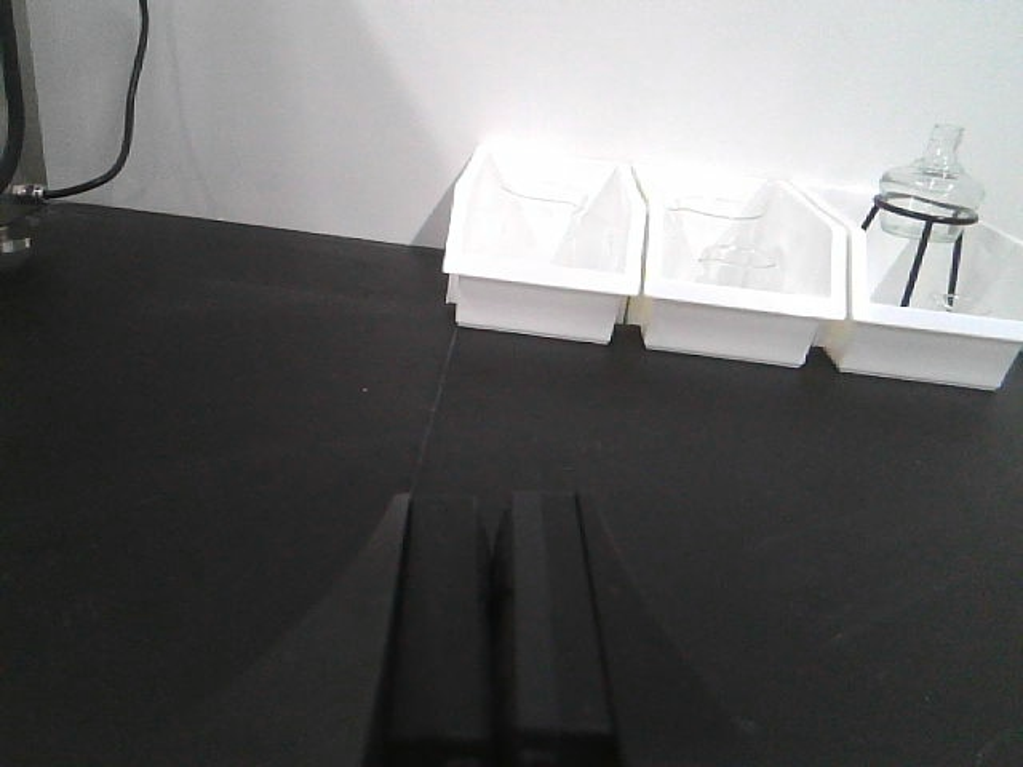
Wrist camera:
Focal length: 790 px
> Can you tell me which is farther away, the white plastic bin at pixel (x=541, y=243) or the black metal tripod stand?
The white plastic bin
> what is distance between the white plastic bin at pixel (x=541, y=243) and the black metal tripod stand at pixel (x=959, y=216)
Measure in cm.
36.5 centimeters
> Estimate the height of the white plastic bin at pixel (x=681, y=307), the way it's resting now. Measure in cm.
10.6 centimeters
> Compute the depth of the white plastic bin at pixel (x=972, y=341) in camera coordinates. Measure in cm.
62.6 centimeters
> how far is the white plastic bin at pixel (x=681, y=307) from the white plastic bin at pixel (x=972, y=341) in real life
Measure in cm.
22.7 centimeters
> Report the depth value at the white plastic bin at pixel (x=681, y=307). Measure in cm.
63.5 centimeters
